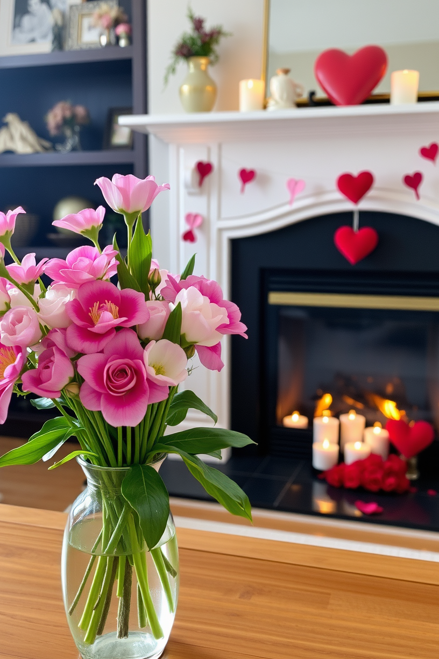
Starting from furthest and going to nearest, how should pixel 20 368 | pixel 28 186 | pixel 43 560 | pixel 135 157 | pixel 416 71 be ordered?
pixel 28 186, pixel 135 157, pixel 416 71, pixel 43 560, pixel 20 368

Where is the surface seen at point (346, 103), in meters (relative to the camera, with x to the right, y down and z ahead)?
(0.45, -0.80, 2.40)

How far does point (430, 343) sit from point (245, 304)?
29.0 inches

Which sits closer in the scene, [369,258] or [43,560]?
[43,560]

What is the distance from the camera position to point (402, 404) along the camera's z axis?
107 inches

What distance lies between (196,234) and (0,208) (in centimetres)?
125

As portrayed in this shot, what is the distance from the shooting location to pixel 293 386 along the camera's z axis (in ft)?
9.27

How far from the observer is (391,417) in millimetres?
2683

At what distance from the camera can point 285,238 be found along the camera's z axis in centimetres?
265

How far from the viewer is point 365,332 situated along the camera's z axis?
8.94ft

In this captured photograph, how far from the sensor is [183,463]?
272 cm

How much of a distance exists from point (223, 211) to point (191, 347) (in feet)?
6.75

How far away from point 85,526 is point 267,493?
183cm

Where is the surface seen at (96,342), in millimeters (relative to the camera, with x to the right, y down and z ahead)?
(-109, 11, 602)

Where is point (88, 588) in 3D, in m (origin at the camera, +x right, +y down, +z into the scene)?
(-0.13, 0.26, 0.70)

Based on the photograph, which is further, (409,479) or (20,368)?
(409,479)

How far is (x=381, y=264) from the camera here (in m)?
2.54

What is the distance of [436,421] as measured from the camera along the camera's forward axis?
2.66m

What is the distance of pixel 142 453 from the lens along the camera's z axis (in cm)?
68

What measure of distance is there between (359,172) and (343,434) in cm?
101

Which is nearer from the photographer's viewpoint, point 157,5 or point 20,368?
point 20,368

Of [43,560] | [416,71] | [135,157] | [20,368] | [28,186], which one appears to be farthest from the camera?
[28,186]

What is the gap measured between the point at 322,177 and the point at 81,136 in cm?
128
